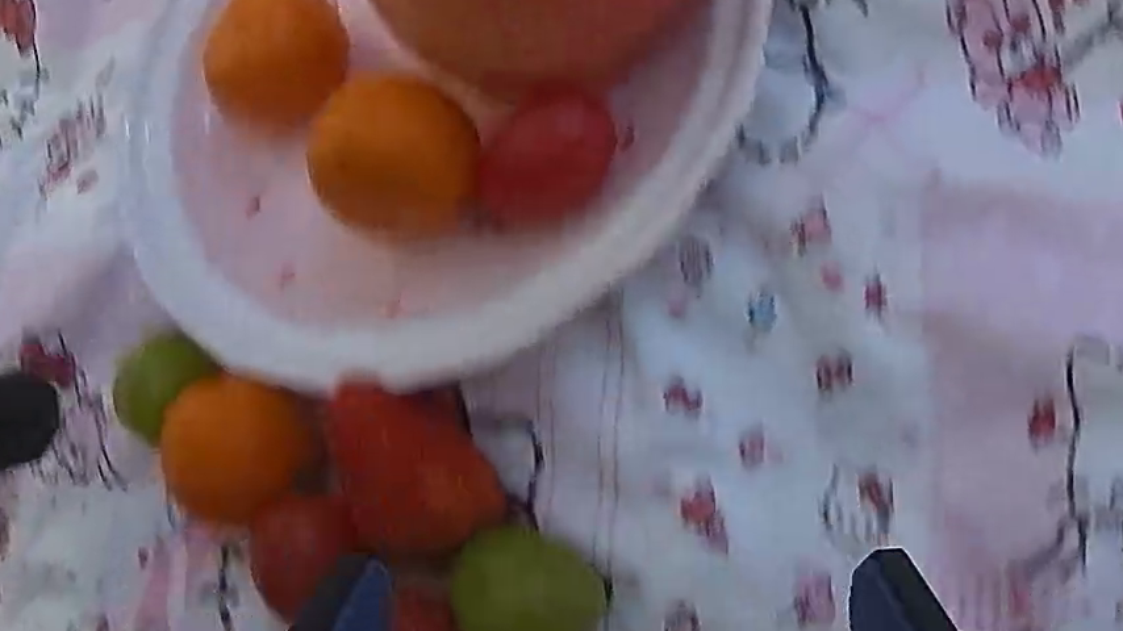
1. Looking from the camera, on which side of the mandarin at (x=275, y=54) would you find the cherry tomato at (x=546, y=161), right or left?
Right.
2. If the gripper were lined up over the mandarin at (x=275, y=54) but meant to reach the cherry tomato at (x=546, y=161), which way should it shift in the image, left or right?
Right.
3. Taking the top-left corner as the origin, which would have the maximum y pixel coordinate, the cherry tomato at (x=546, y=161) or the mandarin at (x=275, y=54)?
The cherry tomato.
